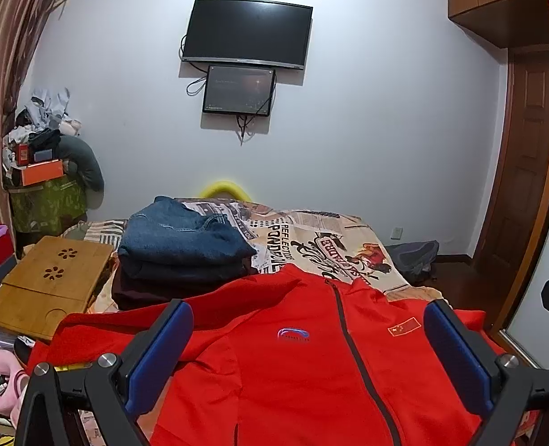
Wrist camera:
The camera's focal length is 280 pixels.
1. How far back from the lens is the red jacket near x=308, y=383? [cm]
About 32.8 cm
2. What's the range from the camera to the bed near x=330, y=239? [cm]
About 92.3 cm
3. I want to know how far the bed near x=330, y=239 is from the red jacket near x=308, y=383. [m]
About 0.635 m
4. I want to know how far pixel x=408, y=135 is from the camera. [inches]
About 65.0 in
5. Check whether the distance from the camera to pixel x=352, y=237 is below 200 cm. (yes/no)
Yes
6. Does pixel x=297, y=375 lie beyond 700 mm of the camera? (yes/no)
No
